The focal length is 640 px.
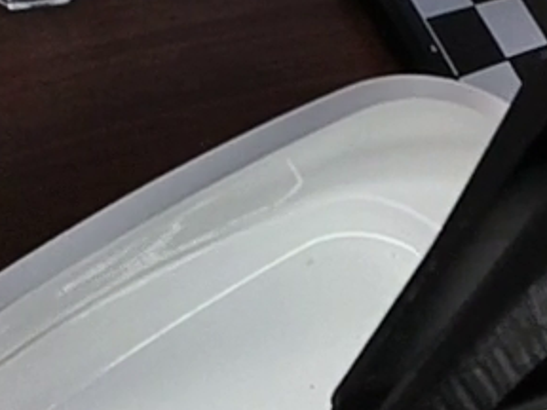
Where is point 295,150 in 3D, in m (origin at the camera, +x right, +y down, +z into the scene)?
(0.006, -0.015, 0.182)

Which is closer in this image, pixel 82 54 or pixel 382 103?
pixel 382 103

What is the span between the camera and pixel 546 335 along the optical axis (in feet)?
0.245

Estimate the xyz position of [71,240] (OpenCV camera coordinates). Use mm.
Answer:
(-51, 8, 154)

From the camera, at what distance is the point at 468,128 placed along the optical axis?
0.663ft

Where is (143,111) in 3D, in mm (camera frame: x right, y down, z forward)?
(-53, -38, 256)

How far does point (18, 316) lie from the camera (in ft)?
0.499

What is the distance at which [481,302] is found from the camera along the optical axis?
80 mm

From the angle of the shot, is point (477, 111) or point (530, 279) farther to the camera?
point (477, 111)

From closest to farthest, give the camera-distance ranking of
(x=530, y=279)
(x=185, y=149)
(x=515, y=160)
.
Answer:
1. (x=530, y=279)
2. (x=515, y=160)
3. (x=185, y=149)

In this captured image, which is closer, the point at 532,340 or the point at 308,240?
the point at 532,340

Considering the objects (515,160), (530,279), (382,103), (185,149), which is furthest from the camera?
(185,149)

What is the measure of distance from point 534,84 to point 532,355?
0.056 metres

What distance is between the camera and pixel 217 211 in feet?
0.607

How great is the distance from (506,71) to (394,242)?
0.342 ft

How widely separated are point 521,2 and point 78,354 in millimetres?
264

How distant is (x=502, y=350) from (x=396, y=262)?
6.93 inches

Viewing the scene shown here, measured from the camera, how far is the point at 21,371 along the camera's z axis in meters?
0.212

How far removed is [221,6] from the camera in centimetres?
27.8

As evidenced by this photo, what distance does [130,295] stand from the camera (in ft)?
0.750

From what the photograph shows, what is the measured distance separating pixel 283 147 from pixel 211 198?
2.4cm

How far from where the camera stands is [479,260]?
10.2cm

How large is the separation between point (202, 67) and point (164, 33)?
2.3 cm
